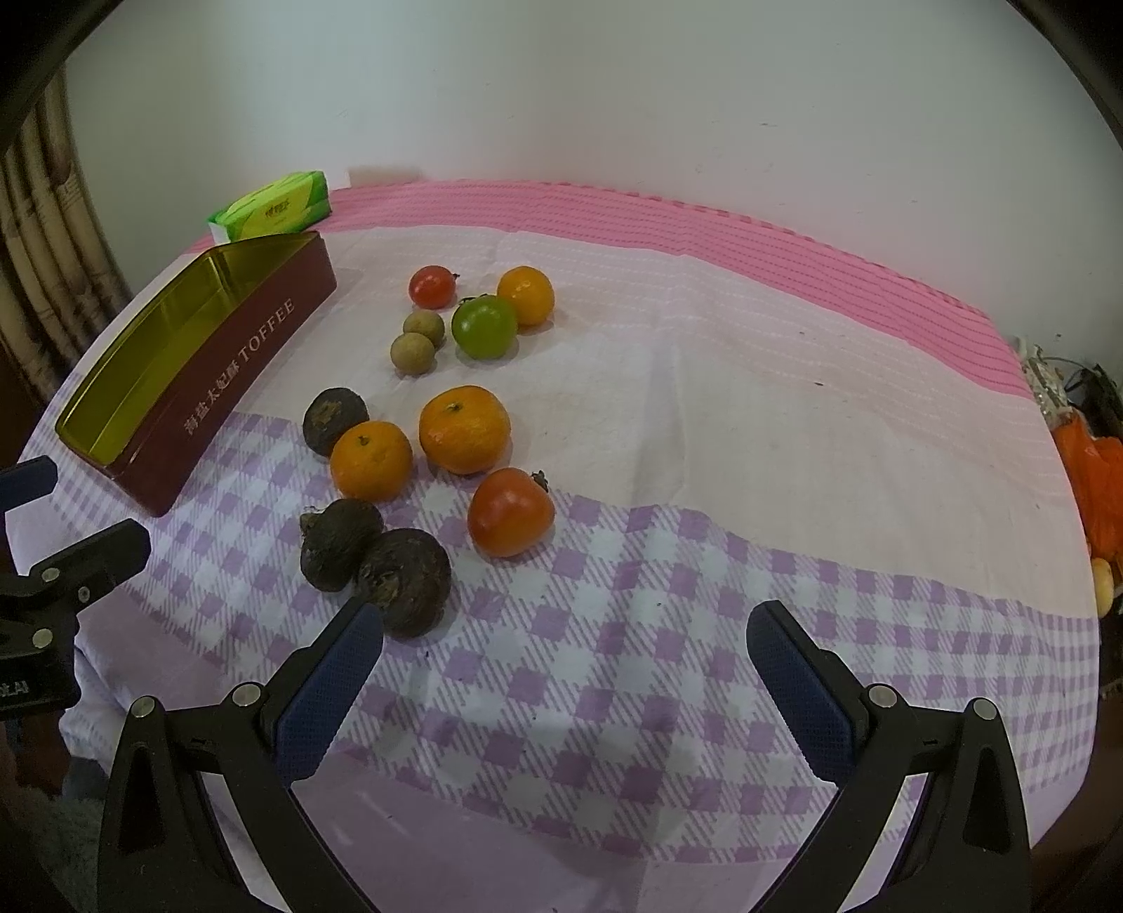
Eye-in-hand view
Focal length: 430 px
The green tissue pack would vanish from the frame earliest under a pan in which direction, right or left?
a: left
b: right
b: right
Sorting by position in the frame with the highest in the image listed first, which of the green tissue pack or the red-orange persimmon comes first?
a: the green tissue pack
b: the red-orange persimmon
a: the green tissue pack
If the camera turned toward the green tissue pack and badly overshot, from which edge of the view would the green tissue pack leave, right or left?
a: left
b: right
b: right
Dragging both straight at the camera, does the green tissue pack reach it after the red-orange persimmon?
a: no
b: yes
b: yes
